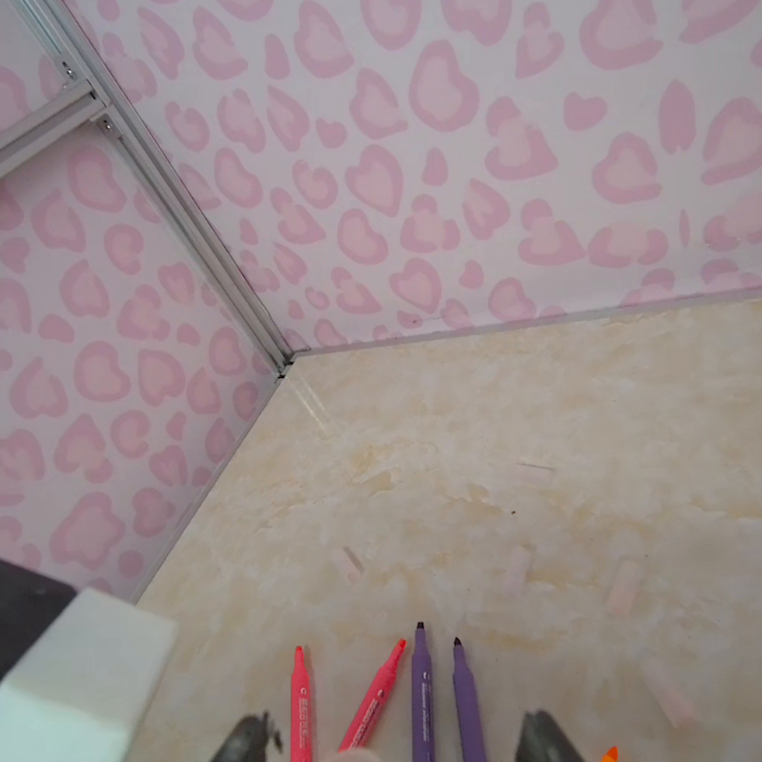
**If the red pen at [298, 674] stays put, does the gripper need to shift left to align with it? Answer yes or no.**
Yes.

**Quick check: is the purple pen at [469, 717] on the right side of the gripper? Answer yes or no.**
Yes.

**If we drive the gripper forward 80 mm, do the fingertips go past the point where they'd be even with the purple pen at [469, 717]? Answer yes or no.**
No.

